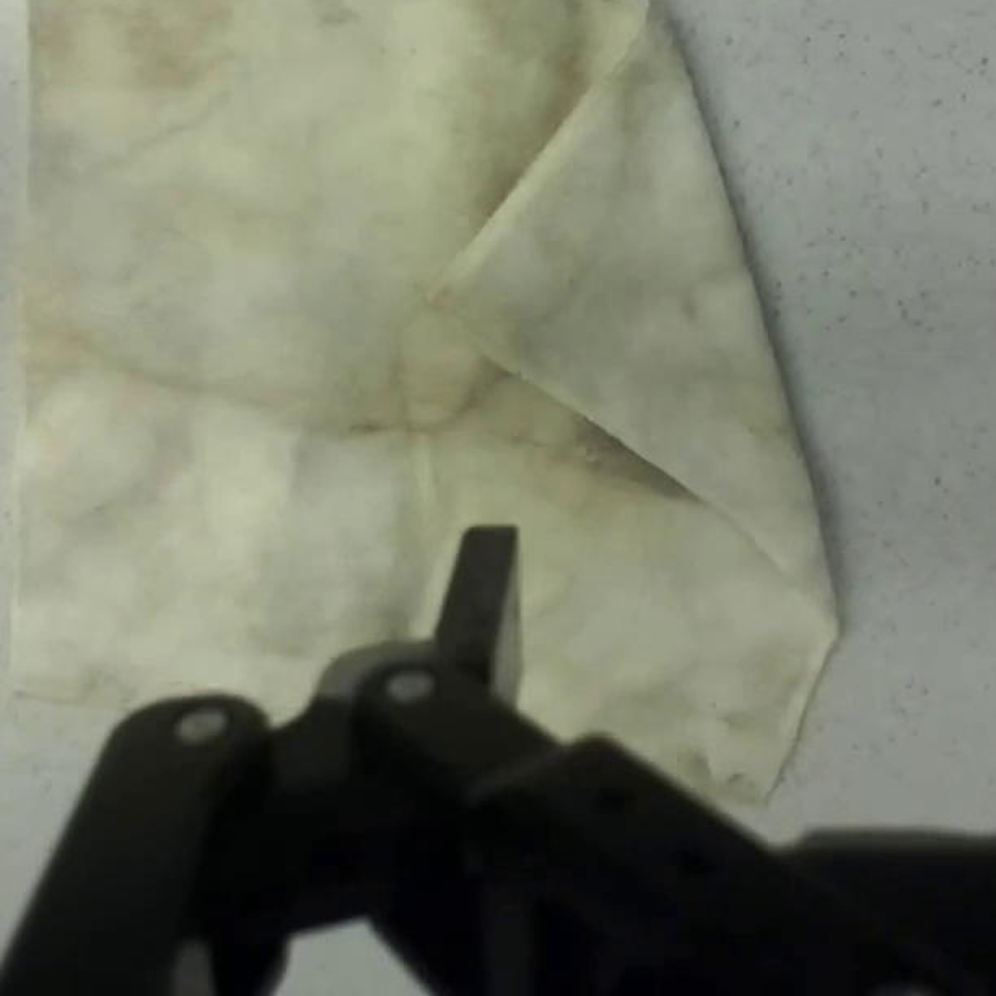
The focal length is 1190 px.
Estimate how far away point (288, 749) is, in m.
0.11
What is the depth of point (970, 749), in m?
0.46
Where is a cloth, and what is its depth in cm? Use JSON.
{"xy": [256, 231], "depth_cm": 35.7}
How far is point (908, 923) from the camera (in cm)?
8.6
